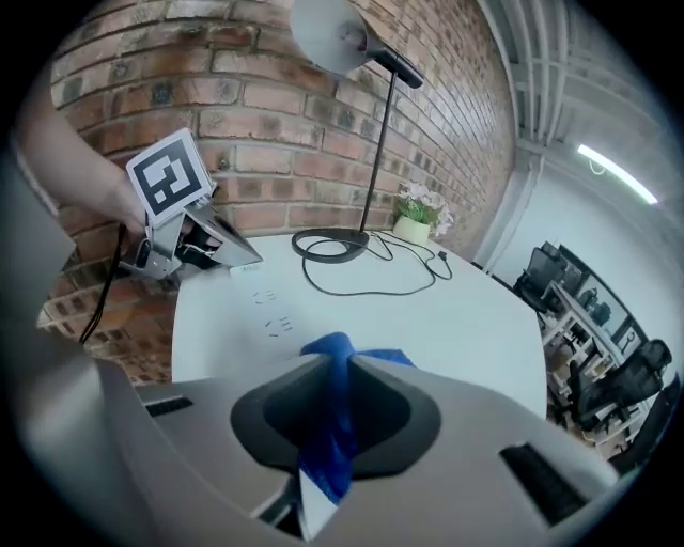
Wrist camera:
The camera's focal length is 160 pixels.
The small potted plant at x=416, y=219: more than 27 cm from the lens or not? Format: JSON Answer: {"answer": true}
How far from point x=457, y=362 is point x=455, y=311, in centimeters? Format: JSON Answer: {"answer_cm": 11.9}
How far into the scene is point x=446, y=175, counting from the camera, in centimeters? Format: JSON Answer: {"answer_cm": 63.0}
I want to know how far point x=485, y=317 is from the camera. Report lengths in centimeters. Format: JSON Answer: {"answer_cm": 25.9}
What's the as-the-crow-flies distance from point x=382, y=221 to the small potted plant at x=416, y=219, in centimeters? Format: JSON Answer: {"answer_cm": 12.0}
